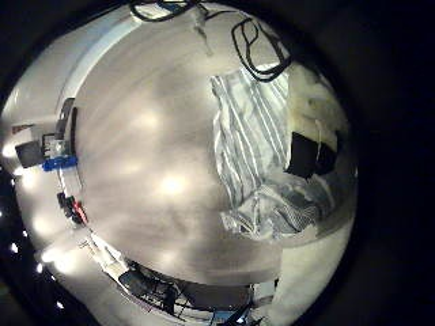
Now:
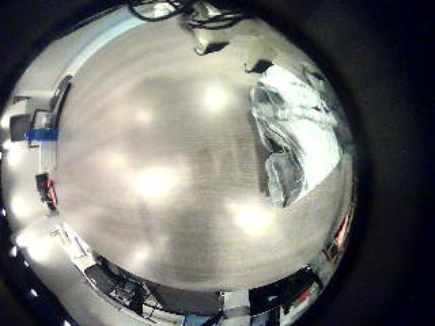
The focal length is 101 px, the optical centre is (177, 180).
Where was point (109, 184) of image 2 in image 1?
[139, 195]
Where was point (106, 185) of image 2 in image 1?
[136, 197]
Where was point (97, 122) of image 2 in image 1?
[114, 138]
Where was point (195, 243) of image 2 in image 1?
[223, 240]
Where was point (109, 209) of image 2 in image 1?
[140, 218]
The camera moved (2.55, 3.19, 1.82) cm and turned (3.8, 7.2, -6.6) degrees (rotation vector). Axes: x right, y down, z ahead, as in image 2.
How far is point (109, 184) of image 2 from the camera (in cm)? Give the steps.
Same point in image 1: (139, 195)
Lens distortion: too large to triangulate
Depth ≈ 20.0 cm
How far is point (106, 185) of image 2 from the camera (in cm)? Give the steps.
Same point in image 1: (136, 197)
Lens distortion: too large to triangulate
Depth ≈ 20.4 cm
